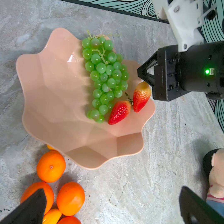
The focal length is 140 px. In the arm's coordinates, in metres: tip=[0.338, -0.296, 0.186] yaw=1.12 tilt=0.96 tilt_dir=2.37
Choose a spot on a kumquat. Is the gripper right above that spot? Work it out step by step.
Kumquat: pixel (71, 199)
Where the gripper would land: (72, 187)
Offset right in the image ≈ -0.001 m
Offset up in the image ≈ -0.015 m
Image right, in the arm's axes = (cos(yaw), sin(yaw)) = (cos(1.12), sin(1.12)) = (0.436, 0.900)
Image up, in the arm's axes = (-sin(yaw), cos(yaw)) = (-0.900, 0.436)
Move = offset right · image right + offset up · image up = -0.001 · (0.436, 0.900) + (-0.015) · (-0.900, 0.436) = (0.013, -0.007) m
New position = tip + move = (0.338, -0.296) + (0.013, -0.007) = (0.351, -0.303) m
Length of the move = √(0.013² + (-0.007)²) = 0.015 m
Lined up (within 0.02 m)? 0.015 < 0.02, so yes
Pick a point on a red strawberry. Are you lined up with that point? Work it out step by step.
Red strawberry: pixel (119, 112)
Where the gripper would land: (72, 187)
Offset right in the image ≈ 0.074 m
Offset up in the image ≈ 0.125 m
Image right, in the arm's axes = (cos(yaw), sin(yaw)) = (cos(1.12), sin(1.12)) = (0.436, 0.900)
Image up, in the arm's axes = (-sin(yaw), cos(yaw)) = (-0.900, 0.436)
Move = offset right · image right + offset up · image up = 0.074 · (0.436, 0.900) + 0.125 · (-0.900, 0.436) = (-0.080, 0.121) m
New position = tip + move = (0.338, -0.296) + (-0.080, 0.121) = (0.258, -0.175) m
Length of the move = √((-0.080)² + 0.121²) = 0.145 m
Lined up (within 0.02 m)? 0.145 ≥ 0.02, so no
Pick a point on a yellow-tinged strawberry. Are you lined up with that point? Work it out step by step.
Yellow-tinged strawberry: pixel (141, 96)
Where the gripper would land: (72, 187)
Offset right in the image ≈ 0.103 m
Offset up in the image ≈ 0.146 m
Image right, in the arm's axes = (cos(yaw), sin(yaw)) = (cos(1.12), sin(1.12)) = (0.436, 0.900)
Image up, in the arm's axes = (-sin(yaw), cos(yaw)) = (-0.900, 0.436)
Move = offset right · image right + offset up · image up = 0.103 · (0.436, 0.900) + 0.146 · (-0.900, 0.436) = (-0.086, 0.156) m
New position = tip + move = (0.338, -0.296) + (-0.086, 0.156) = (0.252, -0.140) m
Length of the move = √((-0.086)² + 0.156²) = 0.178 m
Lined up (within 0.02 m)? 0.178 ≥ 0.02, so no
